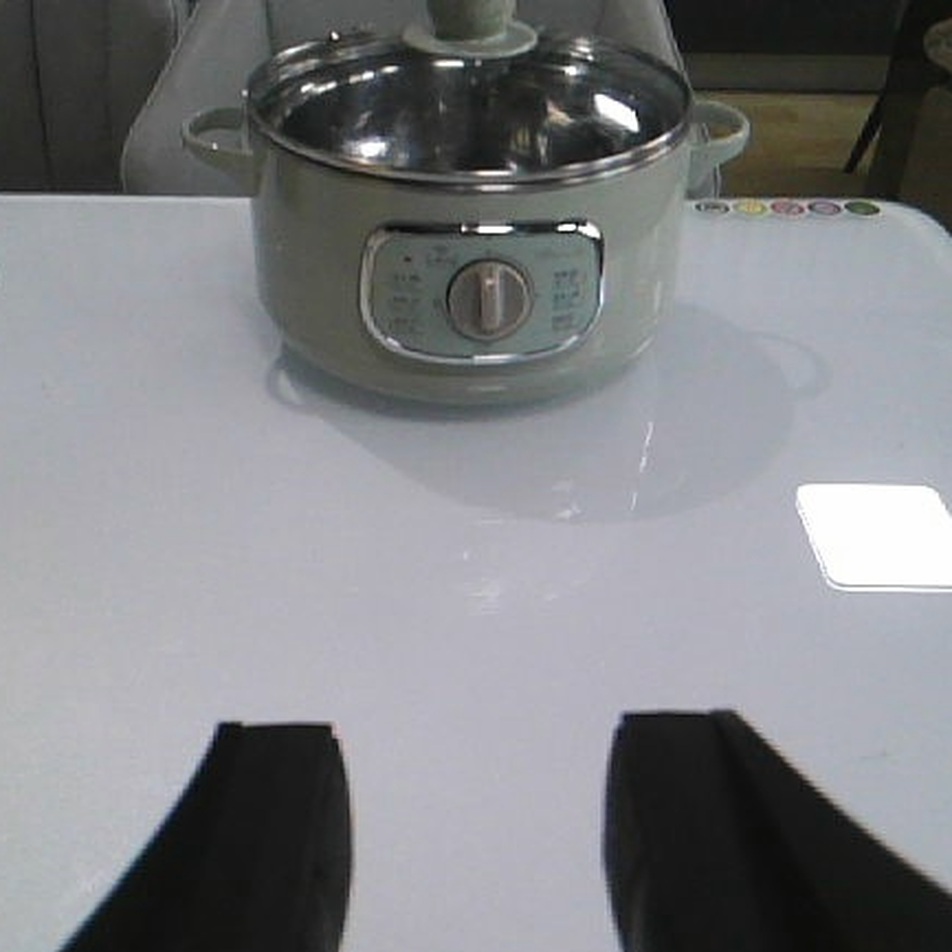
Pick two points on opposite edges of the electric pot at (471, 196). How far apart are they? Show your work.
Real size ≈ 26.4 cm
Opposite edges: (186, 145), (673, 258)
Apparent size = √((673 - 186)² + (258 - 145)²) = 500 px
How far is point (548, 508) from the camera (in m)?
0.536
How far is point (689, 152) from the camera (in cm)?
57.2
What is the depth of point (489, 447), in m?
0.576
